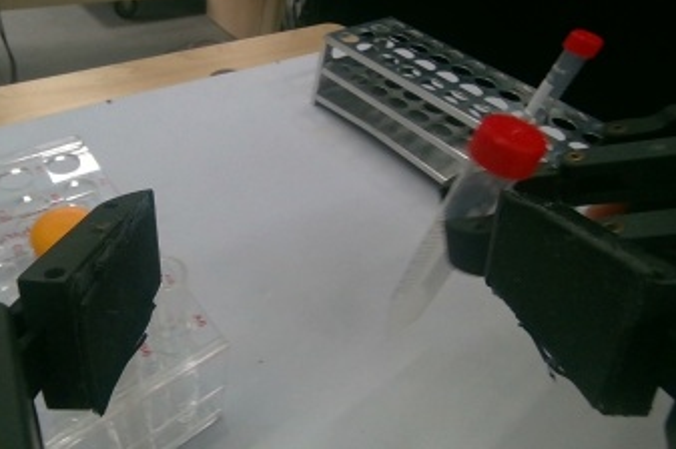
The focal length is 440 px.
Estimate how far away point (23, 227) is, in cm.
19.9
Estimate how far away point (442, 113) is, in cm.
37.6
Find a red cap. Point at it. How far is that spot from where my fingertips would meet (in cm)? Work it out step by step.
Where the fingertips would meet: at (315, 237), depth ~ 11.4 cm
Red cap: at (508, 145), depth ~ 12.8 cm
Forward = object depth - fingertip depth = 12.8 - 11.4 = 1.4 cm
Right of the fingertips ~ 5.8 cm
Down from the fingertips ~ -2.6 cm
Total distance = sqrt(forward**2 + right**2 + down**2) = sqrt(1.4**2 + 5.8**2 + (-2.6)**2) = 6.5 cm
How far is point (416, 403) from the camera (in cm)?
23.6
